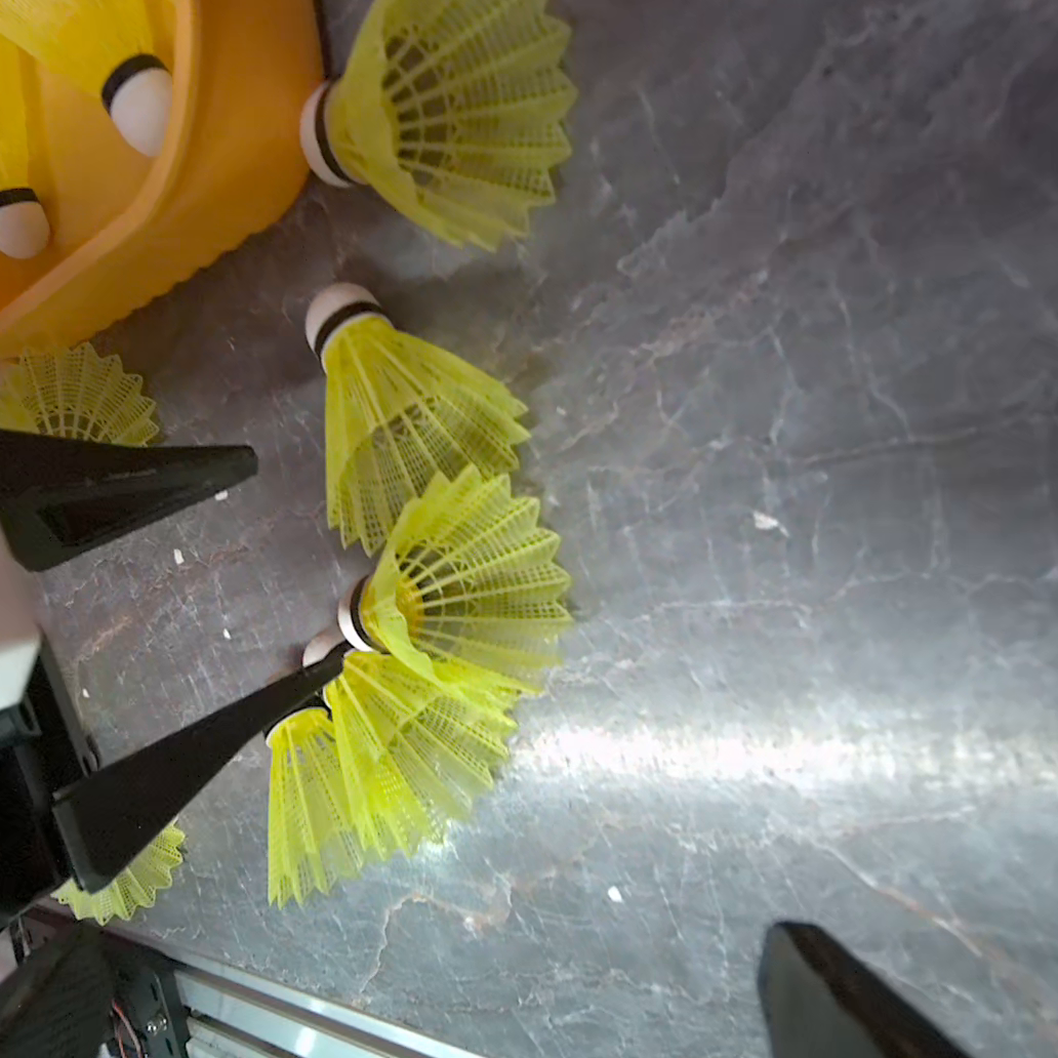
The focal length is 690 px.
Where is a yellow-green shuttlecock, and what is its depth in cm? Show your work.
Location: (418, 413)
Edge pixels: (325, 422), (516, 400)
Span in pixels = sqrt((516 - 325)^2 + (422 - 400)^2) = 192 px
Real span: about 5.7 cm
Distance from the camera = focal length * real span / span in pixels = 690 * 5.7 / 192 = 20.5 cm
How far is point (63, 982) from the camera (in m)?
0.085
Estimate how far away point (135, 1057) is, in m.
0.459
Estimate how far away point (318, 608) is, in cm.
28.4
